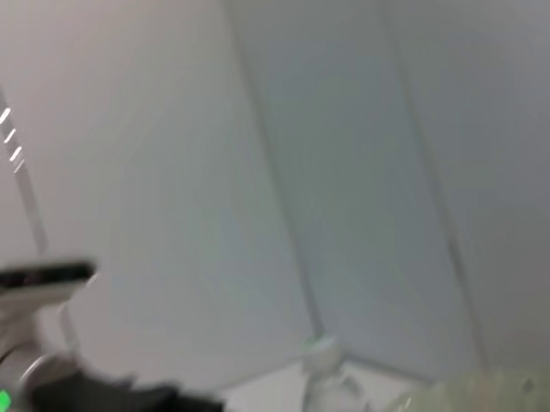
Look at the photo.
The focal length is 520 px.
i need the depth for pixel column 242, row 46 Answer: About 90.2 centimetres.
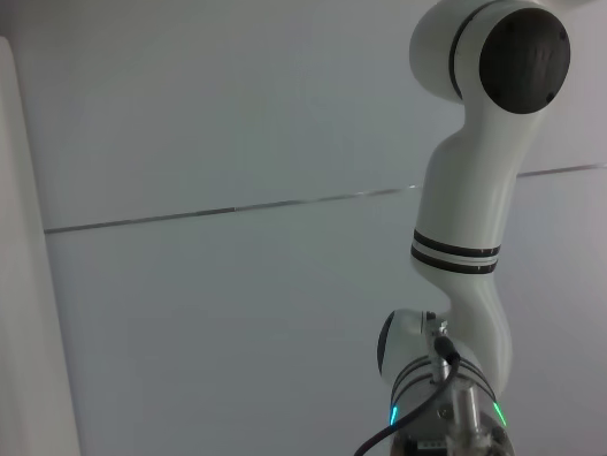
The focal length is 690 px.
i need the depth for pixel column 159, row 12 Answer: About 74.2 centimetres.
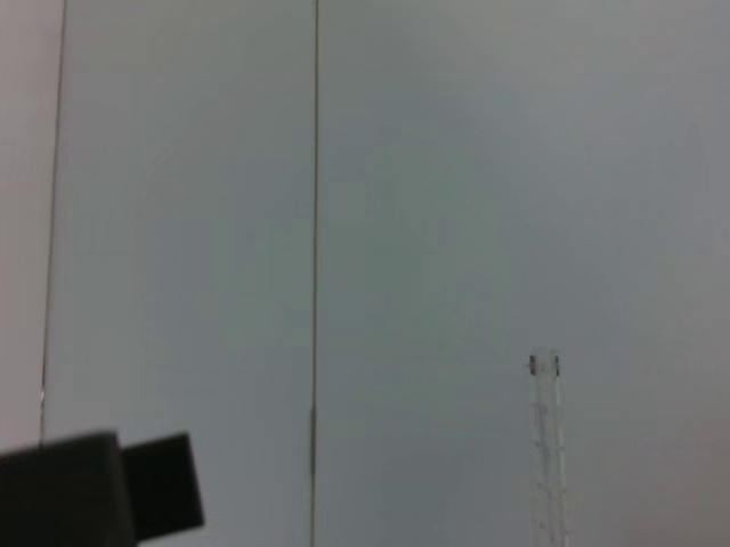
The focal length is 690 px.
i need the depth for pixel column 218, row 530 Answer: About 55.1 centimetres.
